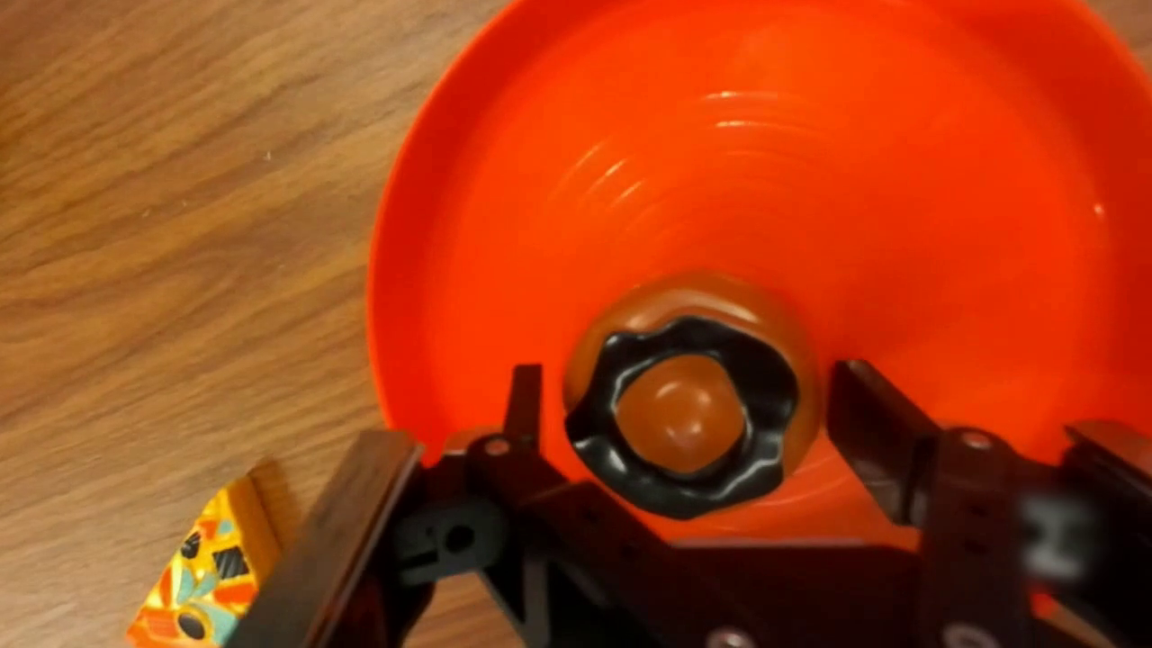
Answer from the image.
Prompt: What width must the gripper clear to close on the donut @ column 688, row 414 in centimetres?
Response: roughly 6.0 cm

Prompt: Order the pizza-slice toy @ column 208, row 572 and the donut @ column 688, row 414 by distance to the camera: which is closest?
Response: The donut sits closer.

Prompt: Find the distance between the orange plate @ column 485, row 270 and the camera. Use centimetres.
Response: It's roughly 18.6 cm from the lens.

